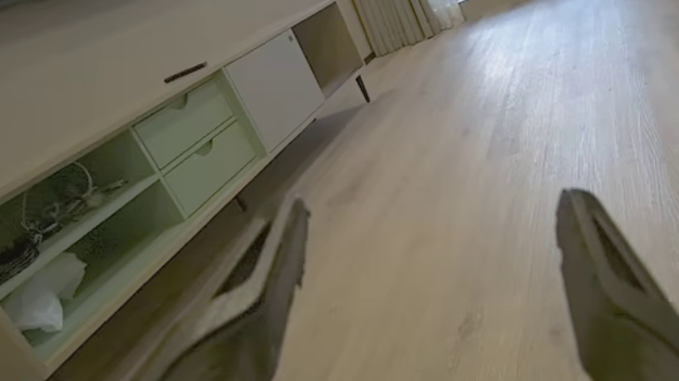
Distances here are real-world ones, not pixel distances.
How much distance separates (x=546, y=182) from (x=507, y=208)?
0.381 ft

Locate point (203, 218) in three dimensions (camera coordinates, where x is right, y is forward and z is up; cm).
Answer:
(-35.6, 174.9, -6.9)

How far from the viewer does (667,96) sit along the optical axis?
149.1 cm

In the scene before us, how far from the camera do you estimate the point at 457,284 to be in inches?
47.97

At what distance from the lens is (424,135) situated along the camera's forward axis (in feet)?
6.865

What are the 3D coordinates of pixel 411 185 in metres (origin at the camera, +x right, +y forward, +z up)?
(0.203, 1.751, 0.013)

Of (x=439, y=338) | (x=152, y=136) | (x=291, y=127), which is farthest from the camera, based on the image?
(x=291, y=127)

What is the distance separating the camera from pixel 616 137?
142.3 cm

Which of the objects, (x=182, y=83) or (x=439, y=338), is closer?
(x=439, y=338)

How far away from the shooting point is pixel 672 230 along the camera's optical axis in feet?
3.388

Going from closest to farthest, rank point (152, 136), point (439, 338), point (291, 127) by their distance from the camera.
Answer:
point (439, 338)
point (152, 136)
point (291, 127)

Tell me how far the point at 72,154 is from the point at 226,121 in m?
0.542

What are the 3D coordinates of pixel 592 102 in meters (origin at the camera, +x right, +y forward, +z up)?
(0.708, 1.667, 0.241)

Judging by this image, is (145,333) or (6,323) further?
(145,333)

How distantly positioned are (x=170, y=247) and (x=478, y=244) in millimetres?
775

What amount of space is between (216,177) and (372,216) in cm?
46.7

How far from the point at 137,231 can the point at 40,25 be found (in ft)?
2.184

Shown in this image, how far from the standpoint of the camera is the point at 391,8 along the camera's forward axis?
3632 millimetres

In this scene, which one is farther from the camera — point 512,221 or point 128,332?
point 128,332

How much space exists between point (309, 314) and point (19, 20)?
117.9 cm

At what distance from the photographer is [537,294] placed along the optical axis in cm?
106.9

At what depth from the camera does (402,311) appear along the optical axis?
1234mm

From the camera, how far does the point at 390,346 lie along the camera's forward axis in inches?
45.50
